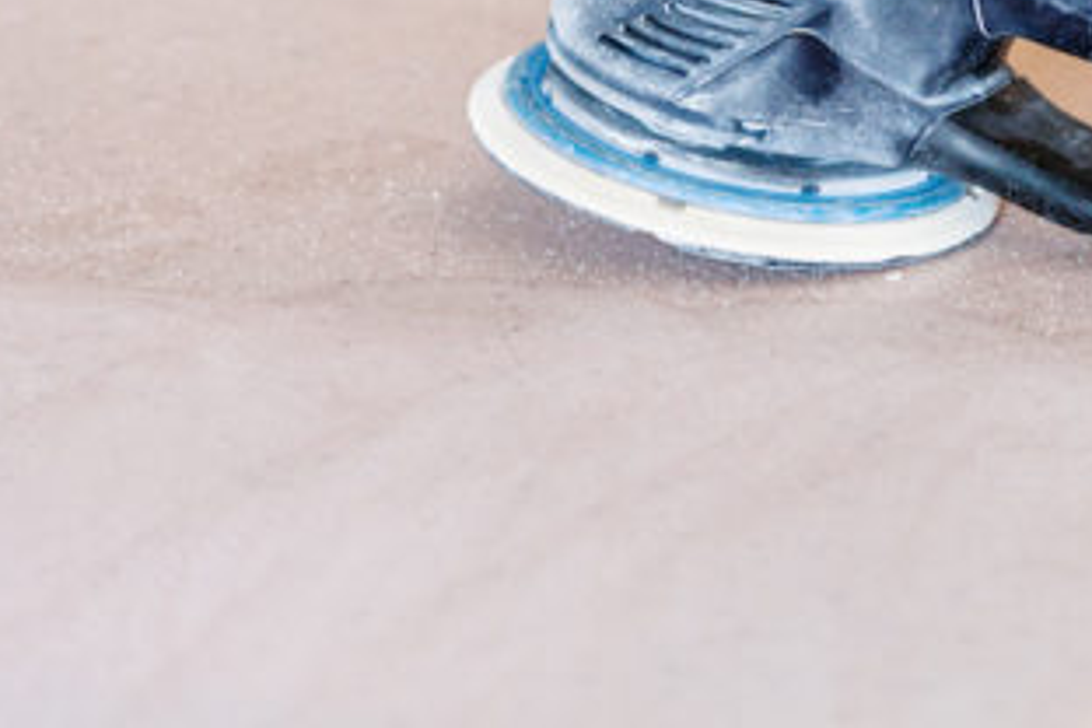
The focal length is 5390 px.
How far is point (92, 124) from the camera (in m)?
1.652
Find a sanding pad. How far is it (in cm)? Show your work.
Pixel: (712, 187)
Opposite edges: (467, 117), (978, 236)
Size in pixels = √((978 − 467)² + (236 − 117)²) = 525 px
True size ≈ 15.1 cm
Depth = focal length × true size ÷ size in pixels = 5390 × 15.1 ÷ 525 = 155.0 cm
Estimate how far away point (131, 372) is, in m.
1.484
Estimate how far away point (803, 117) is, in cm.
154.8
